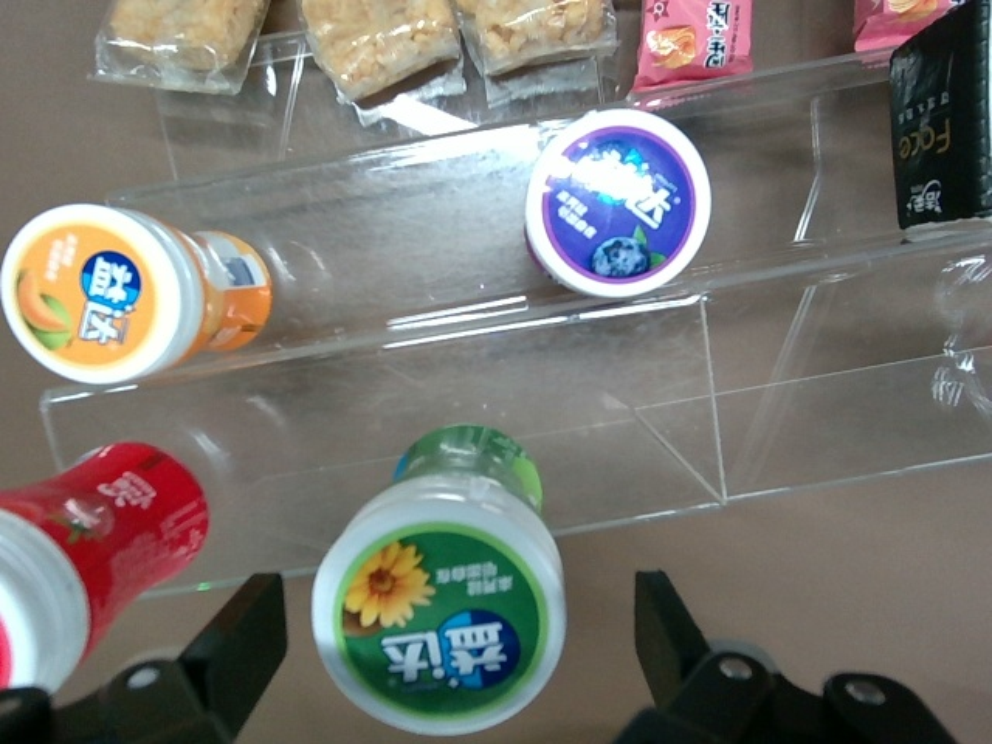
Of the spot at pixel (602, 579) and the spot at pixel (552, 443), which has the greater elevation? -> the spot at pixel (552, 443)
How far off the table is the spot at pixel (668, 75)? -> approximately 5.7 cm
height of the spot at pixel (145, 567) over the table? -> approximately 18.9 cm
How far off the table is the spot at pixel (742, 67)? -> approximately 5.9 cm
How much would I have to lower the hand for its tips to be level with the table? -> approximately 20.4 cm
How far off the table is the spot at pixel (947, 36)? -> approximately 12.9 cm
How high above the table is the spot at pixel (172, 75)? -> approximately 5.4 cm
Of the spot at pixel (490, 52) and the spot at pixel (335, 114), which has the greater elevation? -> the spot at pixel (490, 52)
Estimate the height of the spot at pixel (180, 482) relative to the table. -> approximately 16.1 cm
